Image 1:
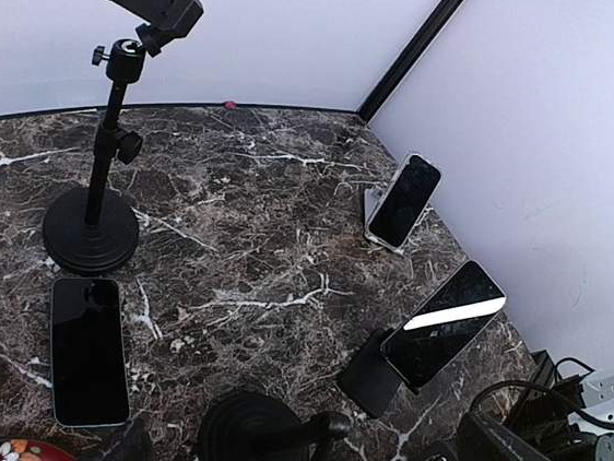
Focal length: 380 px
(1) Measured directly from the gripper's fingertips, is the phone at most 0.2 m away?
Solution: No.
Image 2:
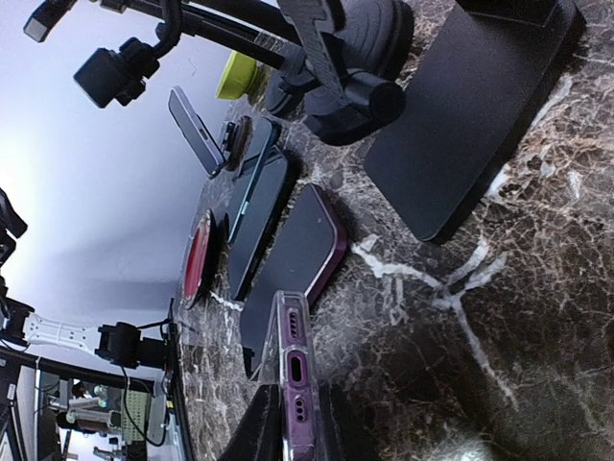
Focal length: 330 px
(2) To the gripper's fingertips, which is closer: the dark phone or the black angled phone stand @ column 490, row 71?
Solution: The black angled phone stand.
